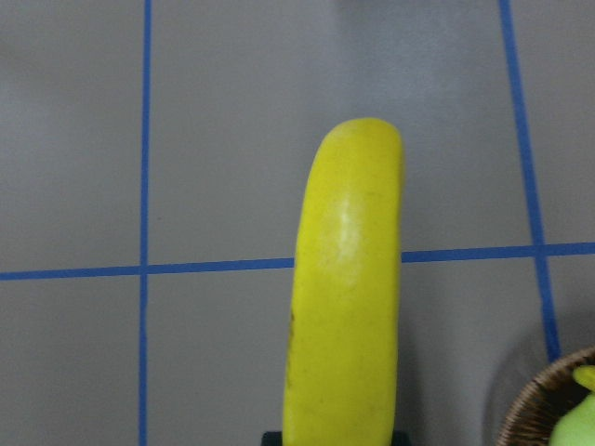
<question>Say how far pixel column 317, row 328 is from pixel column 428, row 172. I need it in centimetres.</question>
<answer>30.1 cm</answer>
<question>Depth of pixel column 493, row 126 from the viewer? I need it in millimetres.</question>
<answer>400 mm</answer>
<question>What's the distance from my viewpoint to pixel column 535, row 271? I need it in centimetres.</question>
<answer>37.5 cm</answer>
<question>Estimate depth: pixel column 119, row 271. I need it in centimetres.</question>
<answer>49.6 cm</answer>
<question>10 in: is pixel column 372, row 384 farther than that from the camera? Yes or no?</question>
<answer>no</answer>
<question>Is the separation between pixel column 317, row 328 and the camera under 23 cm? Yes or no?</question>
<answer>yes</answer>
